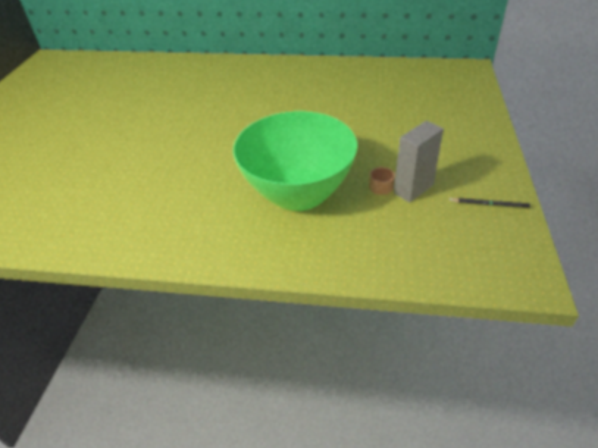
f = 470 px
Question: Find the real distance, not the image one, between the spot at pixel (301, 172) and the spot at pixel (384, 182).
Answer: 15.5 centimetres

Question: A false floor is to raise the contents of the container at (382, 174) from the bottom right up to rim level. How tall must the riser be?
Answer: 2.3 centimetres

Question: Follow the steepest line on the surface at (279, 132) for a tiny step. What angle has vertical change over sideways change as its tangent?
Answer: 68 deg

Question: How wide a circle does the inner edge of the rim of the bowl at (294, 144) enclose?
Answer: 19.5 centimetres

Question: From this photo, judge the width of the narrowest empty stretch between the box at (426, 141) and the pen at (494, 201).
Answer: 4.3 centimetres

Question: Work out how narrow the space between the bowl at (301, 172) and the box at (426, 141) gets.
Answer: 6.6 centimetres

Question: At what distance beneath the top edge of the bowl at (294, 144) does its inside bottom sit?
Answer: 9.5 centimetres

